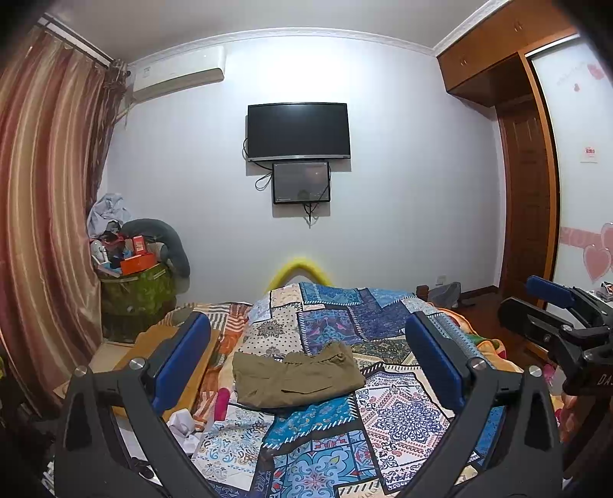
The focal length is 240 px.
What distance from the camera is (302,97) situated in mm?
1517

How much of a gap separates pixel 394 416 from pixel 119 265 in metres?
1.640

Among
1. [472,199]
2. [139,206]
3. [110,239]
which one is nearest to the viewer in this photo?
[110,239]

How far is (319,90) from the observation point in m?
1.516

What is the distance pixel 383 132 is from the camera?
1.621 meters

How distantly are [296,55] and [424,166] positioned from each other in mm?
1399

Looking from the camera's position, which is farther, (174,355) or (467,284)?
(467,284)

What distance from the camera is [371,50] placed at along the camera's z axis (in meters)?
1.469

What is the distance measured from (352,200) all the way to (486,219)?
58.28 inches

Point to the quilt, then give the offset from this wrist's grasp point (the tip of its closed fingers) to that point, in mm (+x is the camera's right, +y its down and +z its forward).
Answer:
[395, 418], offset (165, 291, 207)

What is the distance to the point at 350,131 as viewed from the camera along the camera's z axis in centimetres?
159.9

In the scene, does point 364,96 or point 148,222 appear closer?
point 148,222

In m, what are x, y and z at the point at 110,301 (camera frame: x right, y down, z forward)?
(-1.365, 0.377, 1.168)

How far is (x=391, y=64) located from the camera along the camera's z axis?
59.44 inches

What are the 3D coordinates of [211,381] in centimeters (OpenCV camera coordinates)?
(-30.1, 41.9, 59.9)

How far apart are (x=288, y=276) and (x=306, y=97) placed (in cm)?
137.0

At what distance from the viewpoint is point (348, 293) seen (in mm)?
1008

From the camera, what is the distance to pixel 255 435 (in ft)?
1.197
